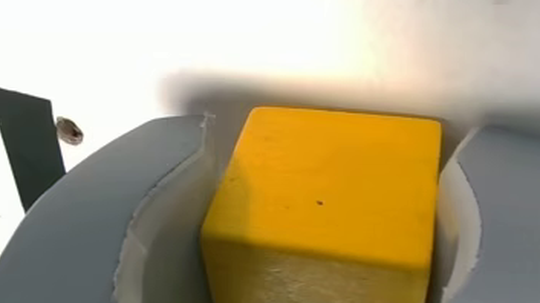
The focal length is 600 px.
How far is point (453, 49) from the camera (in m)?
0.114
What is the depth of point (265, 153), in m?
0.118
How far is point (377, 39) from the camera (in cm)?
11.8
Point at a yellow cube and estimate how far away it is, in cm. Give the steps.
Location: (318, 221)
Opposite edges: (202, 226), (431, 242)
Size in pixels = √((431 - 202)² + (242 - 226)²) = 230 px
Real size ≈ 3.9 cm
Distance = focal length · real size / size in pixels = 600 · 3.9 / 230 = 10.2 cm
